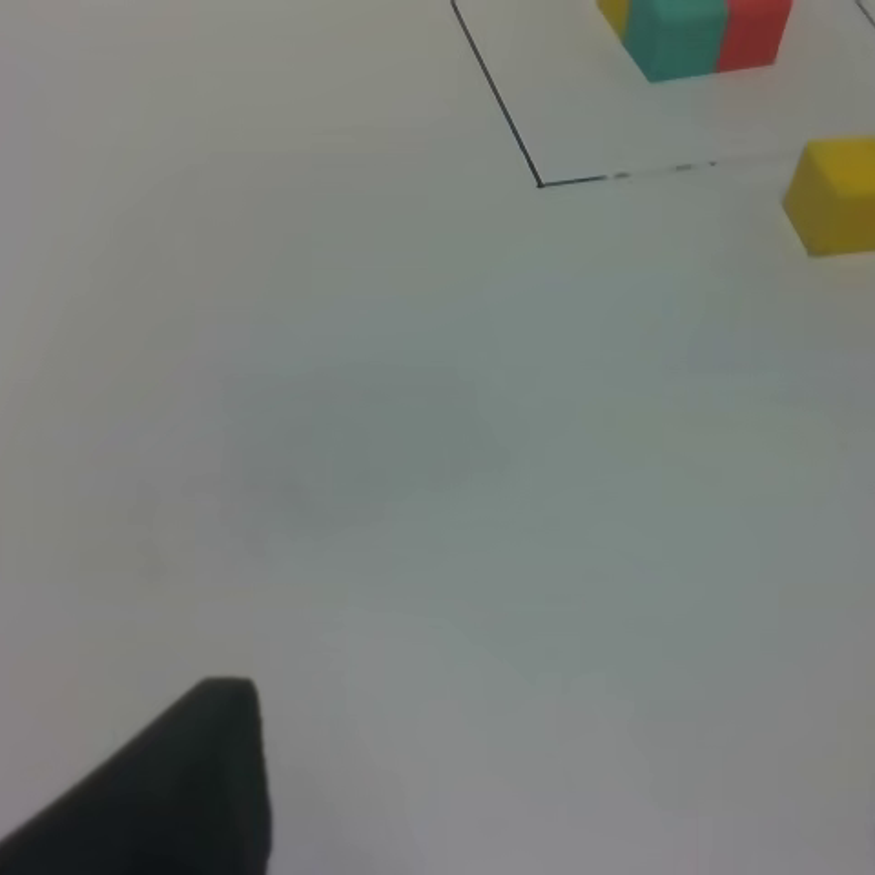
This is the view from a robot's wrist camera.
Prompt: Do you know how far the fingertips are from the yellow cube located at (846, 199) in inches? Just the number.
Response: 16.4

